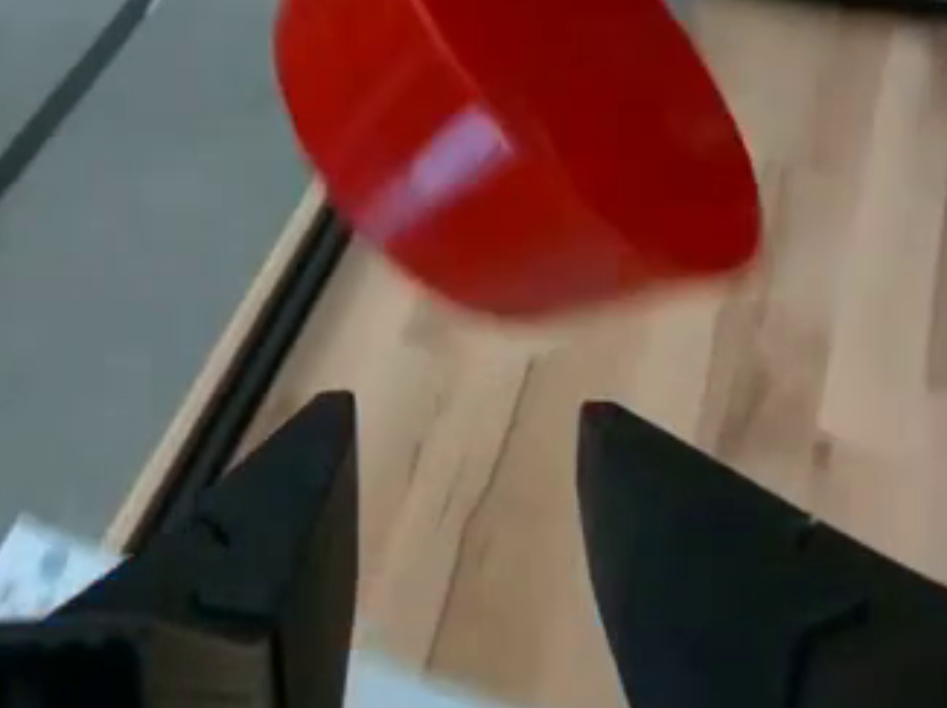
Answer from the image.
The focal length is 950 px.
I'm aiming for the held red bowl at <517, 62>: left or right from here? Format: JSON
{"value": "right"}
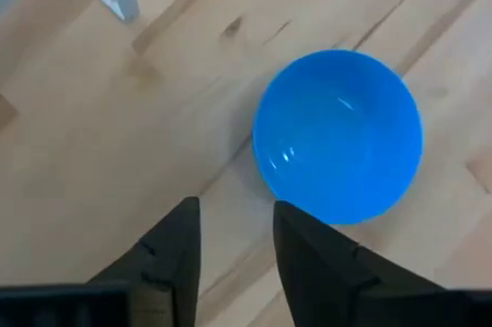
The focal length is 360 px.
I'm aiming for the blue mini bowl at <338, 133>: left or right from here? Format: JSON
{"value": "right"}
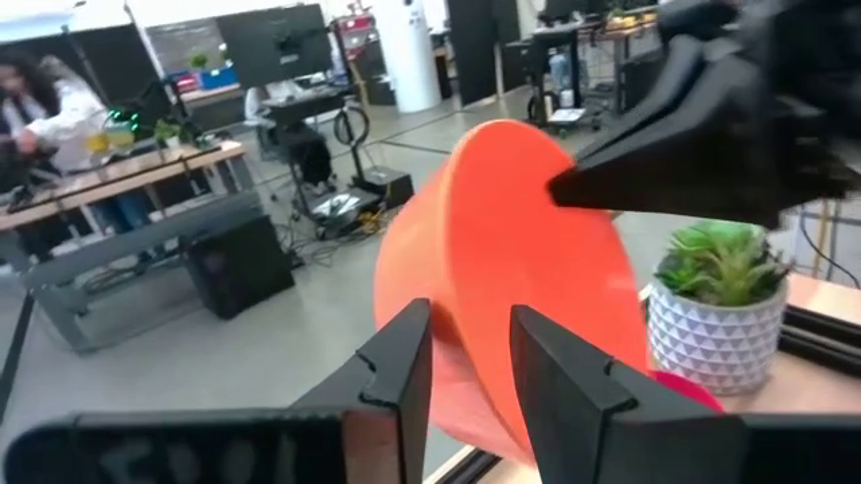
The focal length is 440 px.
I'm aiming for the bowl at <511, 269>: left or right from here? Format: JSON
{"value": "right"}
